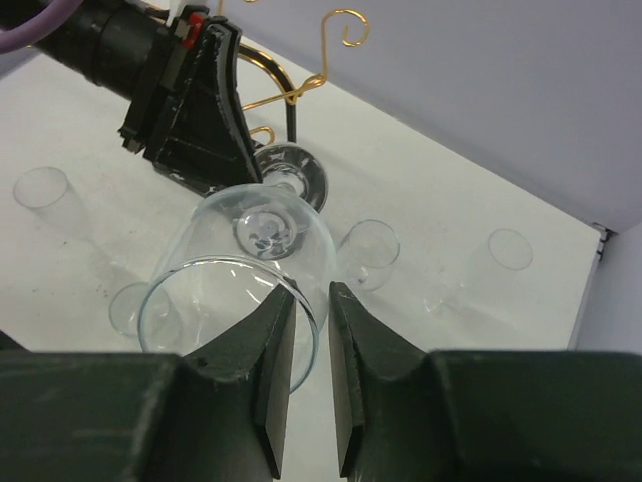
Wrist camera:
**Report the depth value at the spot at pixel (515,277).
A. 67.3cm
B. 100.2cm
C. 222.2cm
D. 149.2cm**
A

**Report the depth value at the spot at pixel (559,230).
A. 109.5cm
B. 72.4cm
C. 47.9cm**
B

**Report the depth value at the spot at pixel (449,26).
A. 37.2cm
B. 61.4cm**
B

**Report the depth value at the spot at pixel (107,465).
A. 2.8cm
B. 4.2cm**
A

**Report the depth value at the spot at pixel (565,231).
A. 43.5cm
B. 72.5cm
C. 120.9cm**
B

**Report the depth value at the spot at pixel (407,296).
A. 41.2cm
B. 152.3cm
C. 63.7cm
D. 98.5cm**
C

